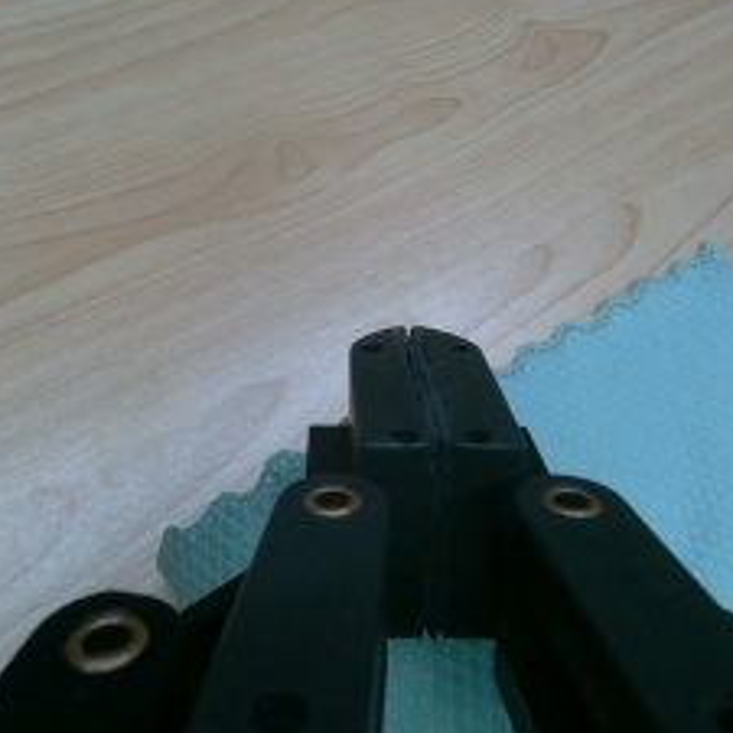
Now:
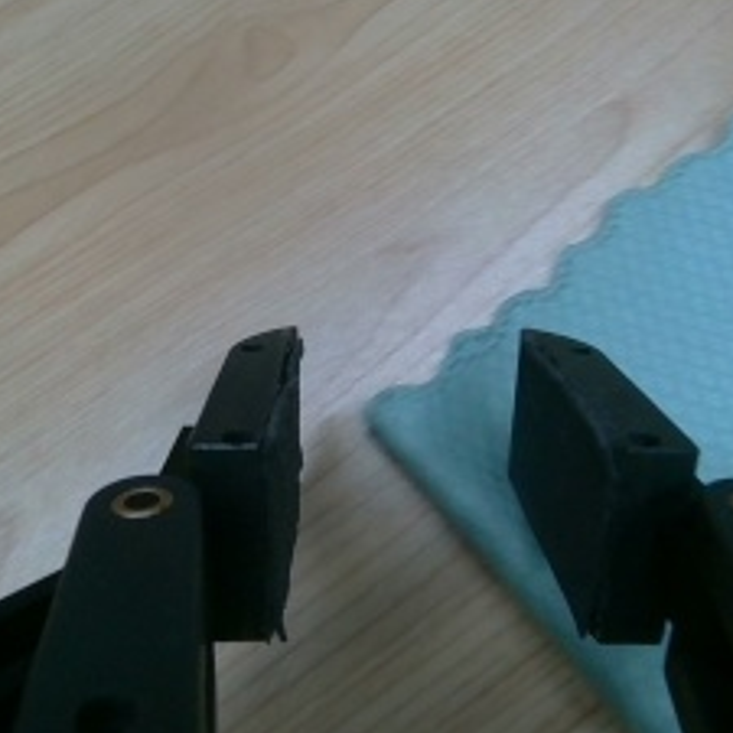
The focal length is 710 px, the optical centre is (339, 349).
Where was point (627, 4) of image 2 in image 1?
[552, 180]
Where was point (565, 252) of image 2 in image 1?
[505, 343]
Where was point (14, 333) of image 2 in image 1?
[80, 345]
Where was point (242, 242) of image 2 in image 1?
[272, 301]
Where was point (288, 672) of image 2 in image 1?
hidden
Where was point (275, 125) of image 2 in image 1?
[300, 218]
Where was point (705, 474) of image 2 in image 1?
hidden
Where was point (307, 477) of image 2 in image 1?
hidden
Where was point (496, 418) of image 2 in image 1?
hidden
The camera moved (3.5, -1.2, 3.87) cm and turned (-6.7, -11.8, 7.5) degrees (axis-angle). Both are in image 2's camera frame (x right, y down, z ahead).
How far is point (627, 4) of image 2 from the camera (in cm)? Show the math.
Same point in image 1: (552, 180)
Lens distortion: small
With the camera's turn undone = (552, 180) rotated by (6.7, 11.8, -7.5) degrees = (703, 29)
Parallax in x = 703 − 627 = 76 px
Pixels from centre = 703 − 339 = 364 px
Depth = (focal length × move right − pixels from centre × move ahead) / parallax = (710 × 3.5 − 364 × 3.87) / 76 = (2485 − 1408.68) / 76 = 1076.32 / 76 = 14.2 cm
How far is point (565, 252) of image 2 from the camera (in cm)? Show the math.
Same point in image 1: (505, 343)
Lens distortion: small
With the camera's turn undone = (505, 343) rotated by (6.7, 11.8, -7.5) degrees = (664, 222)
Parallax in x = 664 − 565 = 99 px
Pixels from centre = 664 − 339 = 325 px
Depth = (focal length × move right − pixels from centre × move ahead) / parallax = (710 × 3.5 − 325 × 3.87) / 99 = (2485 − 1257.75) / 99 = 1227.25 / 99 = 12.4 cm
